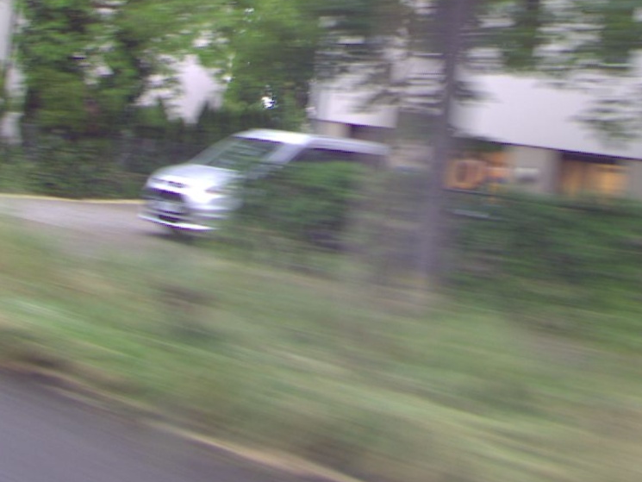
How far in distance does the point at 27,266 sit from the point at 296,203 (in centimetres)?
399

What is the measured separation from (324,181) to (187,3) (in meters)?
8.50

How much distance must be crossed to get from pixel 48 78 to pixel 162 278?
11.2 m

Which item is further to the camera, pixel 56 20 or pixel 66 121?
pixel 56 20

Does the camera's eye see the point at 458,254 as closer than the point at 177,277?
No

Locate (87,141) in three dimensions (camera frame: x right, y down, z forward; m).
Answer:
(-4.85, -1.99, 17.66)

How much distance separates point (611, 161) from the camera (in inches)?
572

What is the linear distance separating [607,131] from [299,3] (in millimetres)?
4727

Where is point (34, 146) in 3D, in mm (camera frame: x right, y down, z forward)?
(-5656, -1810, 16807)

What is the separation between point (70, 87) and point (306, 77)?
764cm

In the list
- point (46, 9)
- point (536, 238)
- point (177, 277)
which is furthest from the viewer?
point (46, 9)

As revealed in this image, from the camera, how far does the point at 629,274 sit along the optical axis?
8.09m

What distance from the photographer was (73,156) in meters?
17.3

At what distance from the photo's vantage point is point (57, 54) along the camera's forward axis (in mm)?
18035

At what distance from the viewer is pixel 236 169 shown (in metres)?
10.7

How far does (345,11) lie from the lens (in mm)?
9917

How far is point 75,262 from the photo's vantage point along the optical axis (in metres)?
7.92

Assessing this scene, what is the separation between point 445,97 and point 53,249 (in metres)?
3.96

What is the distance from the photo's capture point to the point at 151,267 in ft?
22.1

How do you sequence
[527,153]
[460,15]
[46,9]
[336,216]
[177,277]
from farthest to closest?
[46,9], [527,153], [336,216], [460,15], [177,277]

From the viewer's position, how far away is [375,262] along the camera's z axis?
18.8ft

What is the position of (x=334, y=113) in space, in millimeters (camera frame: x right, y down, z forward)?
(299, -2635, 18112)
